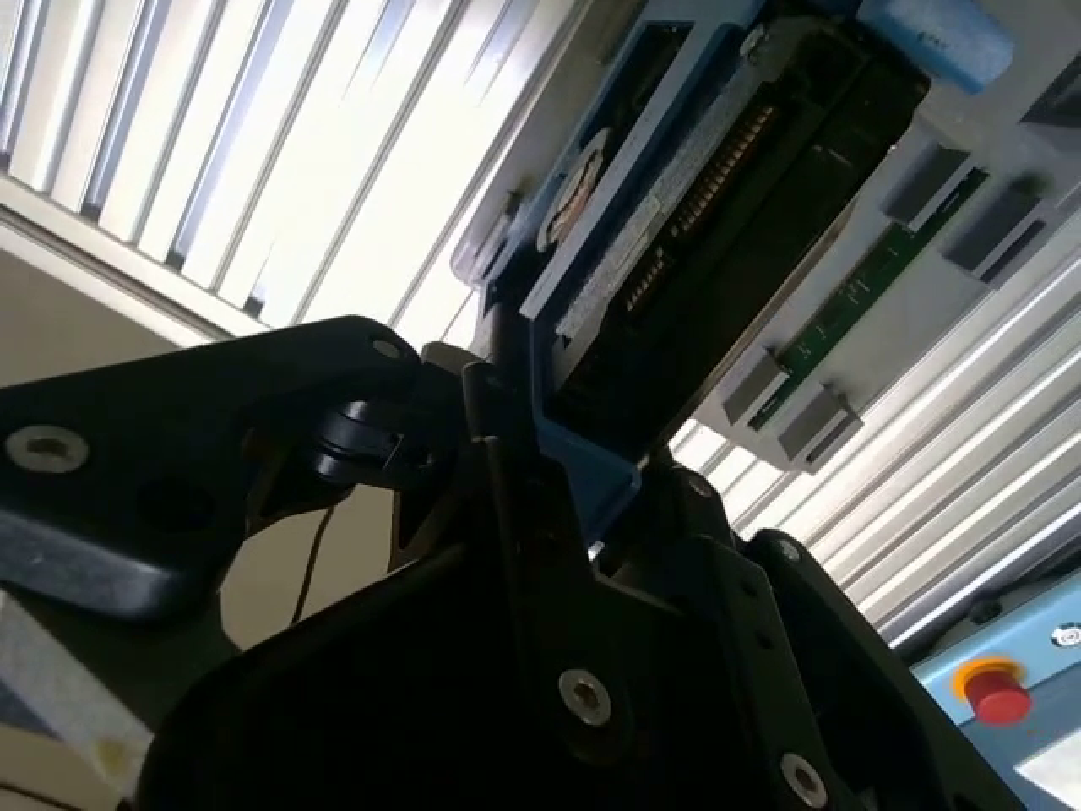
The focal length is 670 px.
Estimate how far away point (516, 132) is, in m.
0.278
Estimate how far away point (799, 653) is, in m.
0.102
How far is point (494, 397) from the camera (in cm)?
11.1
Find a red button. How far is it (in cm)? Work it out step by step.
Pixel: (1000, 702)
Opposite edges: (987, 671), (1010, 723)
Size in the image = √((1010 − 987)² + (723 − 671)²) = 57 px
Actual size ≈ 2.9 cm
Distance = focal length × actual size / size in the image = 670 × 2.9 / 57 = 34.1 cm
